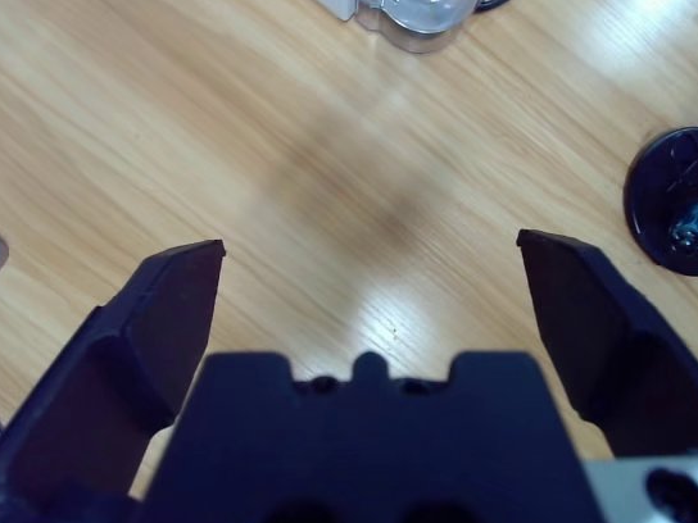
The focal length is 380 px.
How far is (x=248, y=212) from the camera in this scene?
0.273m

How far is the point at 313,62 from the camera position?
0.899 feet

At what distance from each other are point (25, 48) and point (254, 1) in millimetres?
166

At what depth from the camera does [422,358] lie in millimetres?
272

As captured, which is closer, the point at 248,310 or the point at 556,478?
the point at 556,478

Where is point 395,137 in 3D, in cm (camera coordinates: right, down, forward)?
(3.4, -8.9, 27.4)

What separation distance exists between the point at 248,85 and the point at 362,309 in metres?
0.179

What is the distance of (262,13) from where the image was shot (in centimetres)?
27.4

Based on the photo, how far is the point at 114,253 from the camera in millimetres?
272

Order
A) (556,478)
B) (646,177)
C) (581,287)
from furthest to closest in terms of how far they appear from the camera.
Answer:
1. (646,177)
2. (581,287)
3. (556,478)

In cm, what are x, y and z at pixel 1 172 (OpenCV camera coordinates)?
(-24.2, -6.2, 27.2)

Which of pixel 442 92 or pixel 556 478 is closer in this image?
pixel 556 478

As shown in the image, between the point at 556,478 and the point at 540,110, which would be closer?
the point at 556,478

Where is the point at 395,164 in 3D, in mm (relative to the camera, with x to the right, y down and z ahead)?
(34, -70, 274)

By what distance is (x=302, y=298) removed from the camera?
0.272 meters

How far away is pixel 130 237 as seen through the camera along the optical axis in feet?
0.892

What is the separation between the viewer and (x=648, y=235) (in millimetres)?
265

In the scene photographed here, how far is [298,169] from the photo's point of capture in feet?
0.897

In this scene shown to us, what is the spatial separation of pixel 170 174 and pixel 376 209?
146mm

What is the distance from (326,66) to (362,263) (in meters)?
0.144

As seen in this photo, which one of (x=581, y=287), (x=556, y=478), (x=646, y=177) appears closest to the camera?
(x=556, y=478)

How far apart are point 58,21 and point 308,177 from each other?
0.209m

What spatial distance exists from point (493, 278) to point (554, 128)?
0.120 metres
